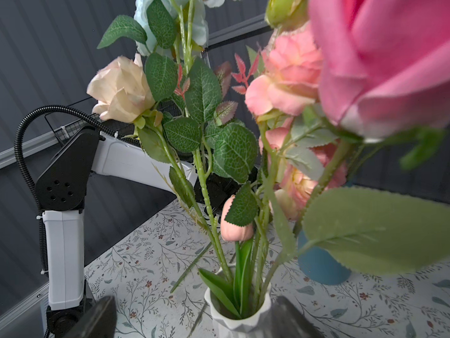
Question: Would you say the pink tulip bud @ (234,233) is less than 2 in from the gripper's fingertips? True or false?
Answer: False

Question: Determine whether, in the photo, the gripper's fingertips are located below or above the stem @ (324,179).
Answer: Below

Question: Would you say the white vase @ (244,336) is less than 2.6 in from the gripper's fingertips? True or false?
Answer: False

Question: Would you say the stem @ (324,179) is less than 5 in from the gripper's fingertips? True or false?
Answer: True

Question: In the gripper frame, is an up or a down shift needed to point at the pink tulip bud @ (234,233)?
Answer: Down

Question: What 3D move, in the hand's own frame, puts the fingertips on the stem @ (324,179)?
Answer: Right 2.8 in, up 1.5 in, forward 1.7 in

